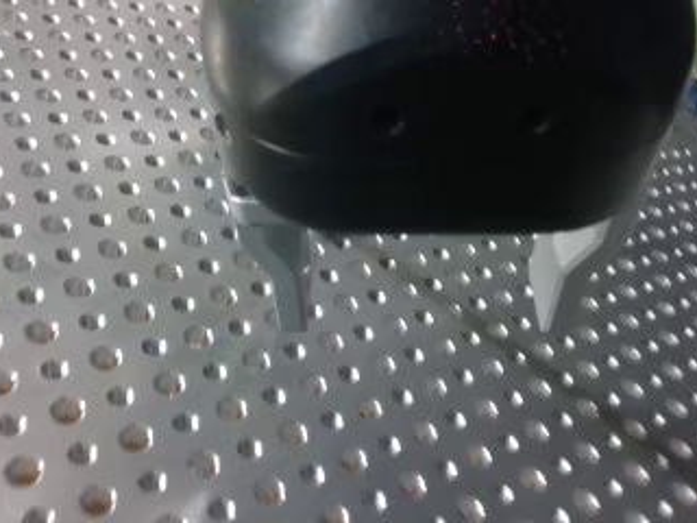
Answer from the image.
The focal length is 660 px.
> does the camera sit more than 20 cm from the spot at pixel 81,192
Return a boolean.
true
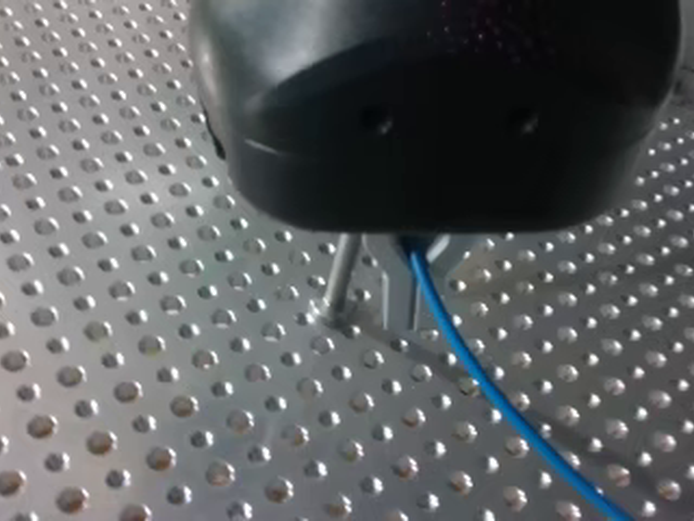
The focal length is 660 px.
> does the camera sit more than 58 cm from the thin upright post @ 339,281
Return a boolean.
false
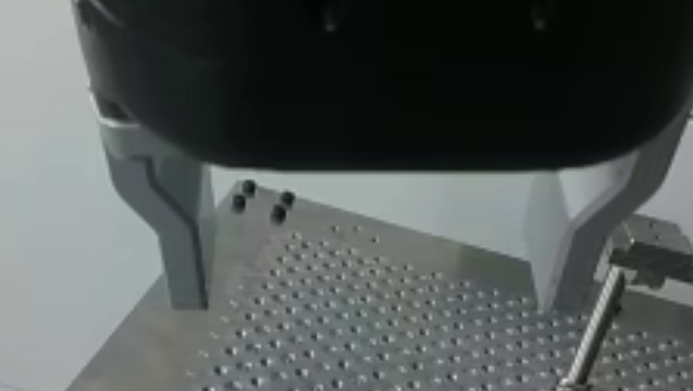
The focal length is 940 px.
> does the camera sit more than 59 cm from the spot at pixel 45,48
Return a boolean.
true
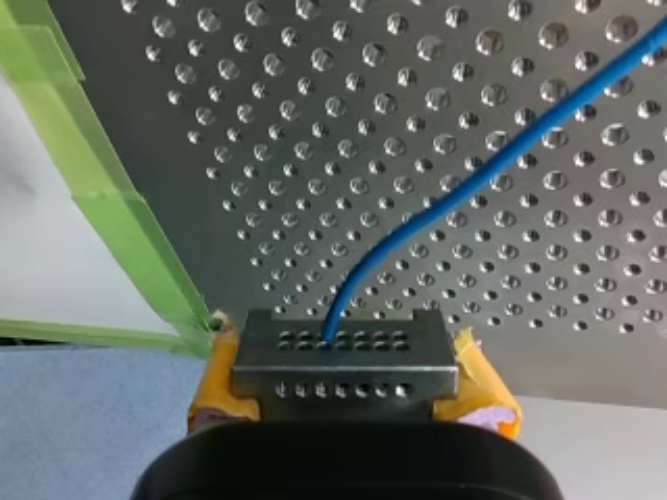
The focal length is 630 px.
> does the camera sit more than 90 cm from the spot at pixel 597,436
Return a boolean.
false
